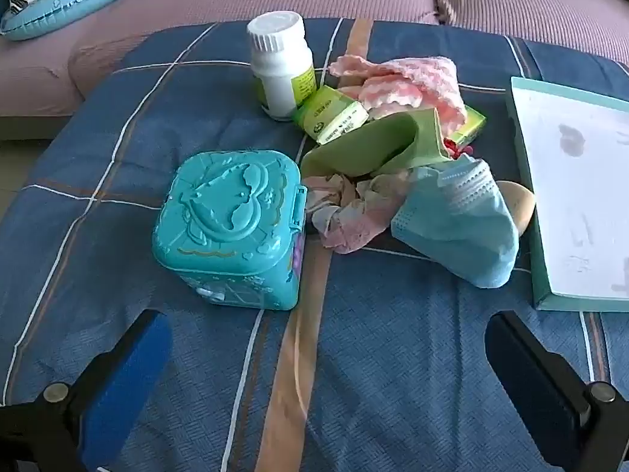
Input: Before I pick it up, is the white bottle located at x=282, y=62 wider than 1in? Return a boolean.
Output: true
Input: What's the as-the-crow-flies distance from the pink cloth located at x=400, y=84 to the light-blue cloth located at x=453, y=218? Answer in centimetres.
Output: about 15.9cm
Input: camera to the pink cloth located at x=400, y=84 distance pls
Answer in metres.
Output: about 0.301m
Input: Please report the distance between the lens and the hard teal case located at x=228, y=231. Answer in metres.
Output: about 0.185m
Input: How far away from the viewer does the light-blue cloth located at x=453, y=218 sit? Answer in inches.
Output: about 7.4in
